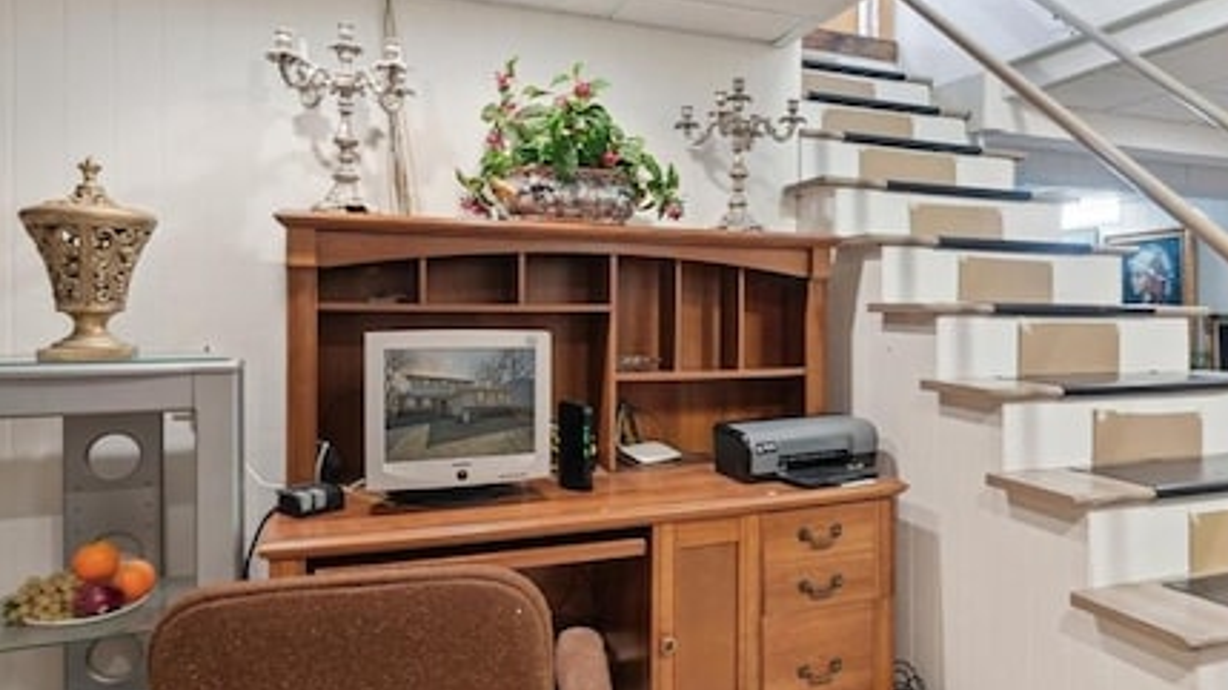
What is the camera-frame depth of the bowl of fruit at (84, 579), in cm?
178.8
